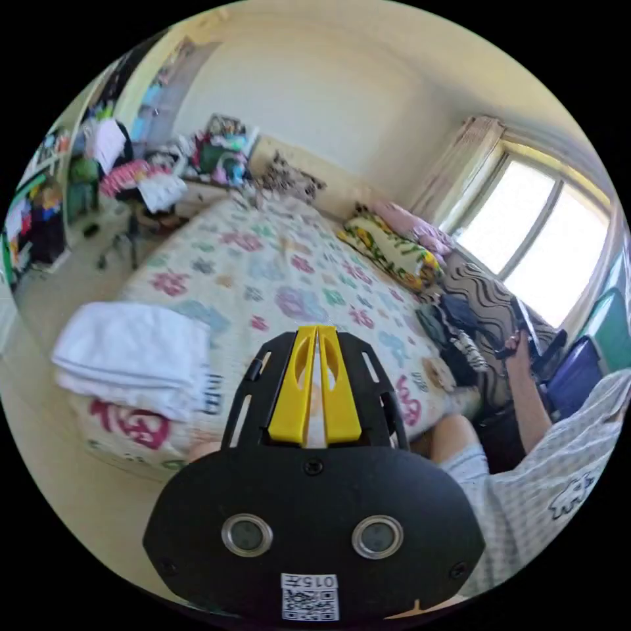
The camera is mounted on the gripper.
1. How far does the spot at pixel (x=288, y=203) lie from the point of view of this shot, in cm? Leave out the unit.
141.7
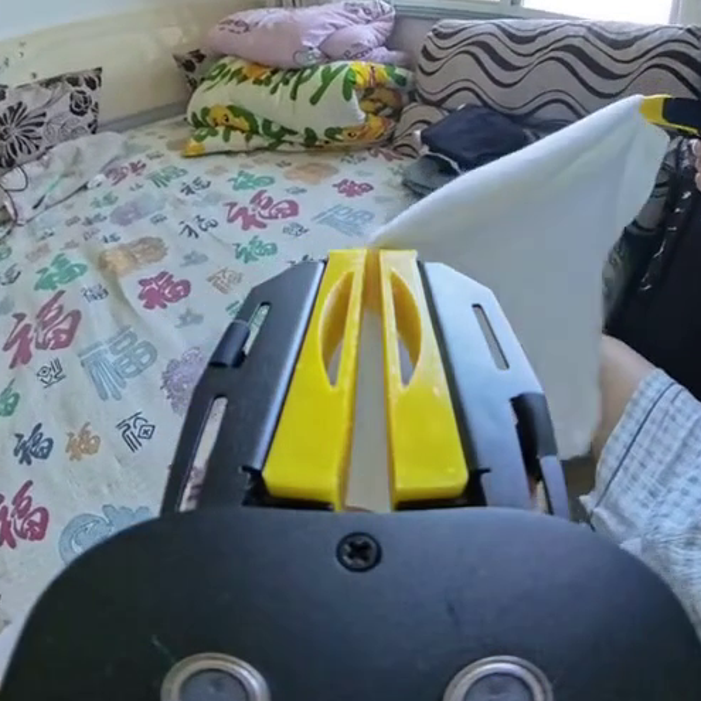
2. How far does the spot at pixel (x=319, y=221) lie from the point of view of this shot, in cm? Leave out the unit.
104.0
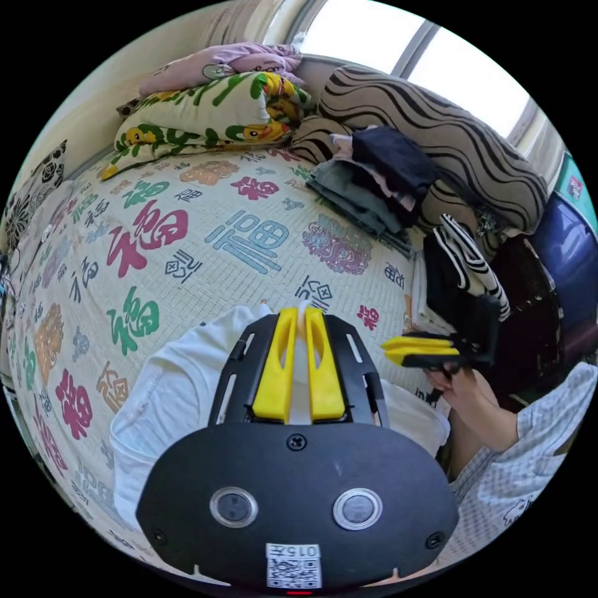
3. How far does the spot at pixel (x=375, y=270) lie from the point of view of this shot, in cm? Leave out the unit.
39.0
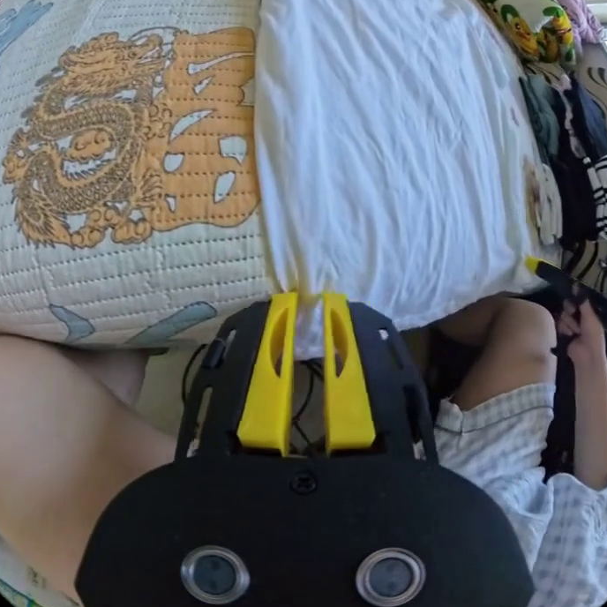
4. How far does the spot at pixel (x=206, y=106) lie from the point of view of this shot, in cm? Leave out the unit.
11.9
